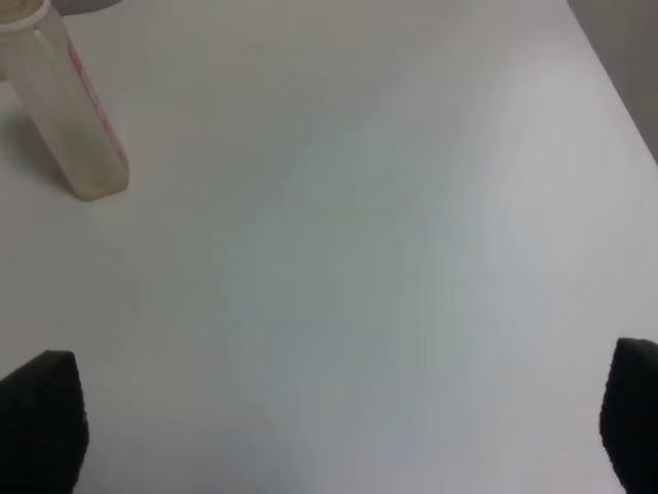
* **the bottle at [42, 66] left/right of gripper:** left
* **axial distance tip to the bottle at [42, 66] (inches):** 10.4
